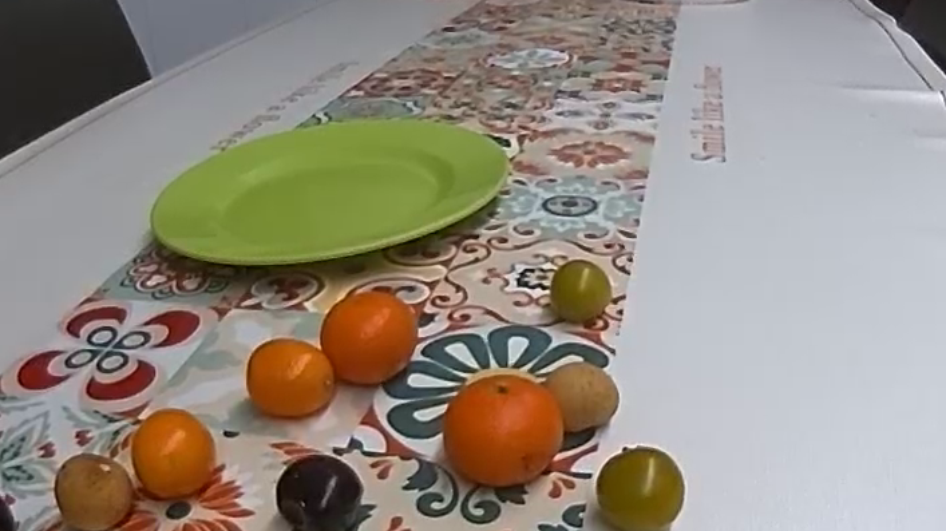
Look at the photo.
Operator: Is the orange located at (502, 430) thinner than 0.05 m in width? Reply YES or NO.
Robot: YES
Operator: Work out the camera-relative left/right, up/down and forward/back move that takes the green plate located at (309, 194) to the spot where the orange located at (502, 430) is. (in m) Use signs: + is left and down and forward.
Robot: [-0.140, +0.109, -0.235]
